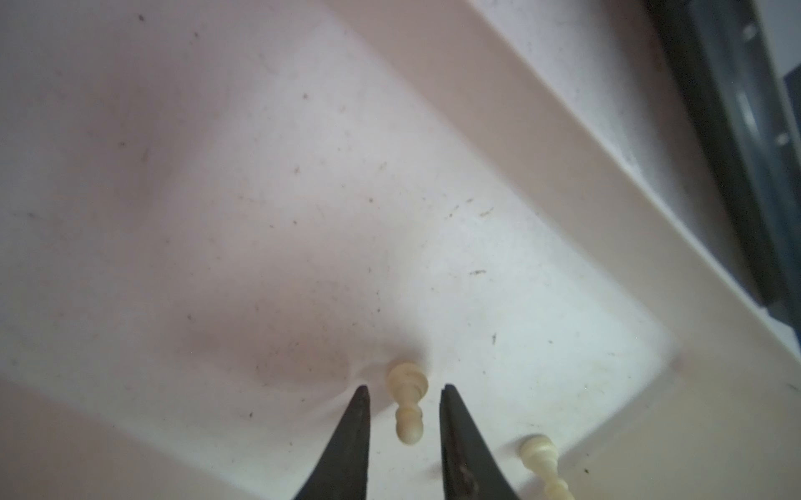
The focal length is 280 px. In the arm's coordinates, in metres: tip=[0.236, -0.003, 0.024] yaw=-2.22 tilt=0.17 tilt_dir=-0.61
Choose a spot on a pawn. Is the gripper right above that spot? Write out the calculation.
Pawn: pixel (407, 382)
Going straight down, the gripper lands at: (400, 408)
Offset right in the image ≈ 0.003 m
Offset up in the image ≈ 0.002 m
Image right, in the arm's axes = (cos(yaw), sin(yaw)) = (cos(-2.22), sin(-2.22)) = (-0.605, -0.797)
Image up, in the arm's axes = (-sin(yaw), cos(yaw)) = (0.797, -0.605)
Move = offset right · image right + offset up · image up = 0.003 · (-0.605, -0.797) + 0.002 · (0.797, -0.605) = (0.000, -0.004) m
Target = tip + move = (0.236, -0.003) + (0.000, -0.004) = (0.236, -0.007) m
Distance to move = √(0.000² + (-0.004)²) = 0.004 m
Lined up (within 0.02 m)? 0.004 < 0.02, so yes
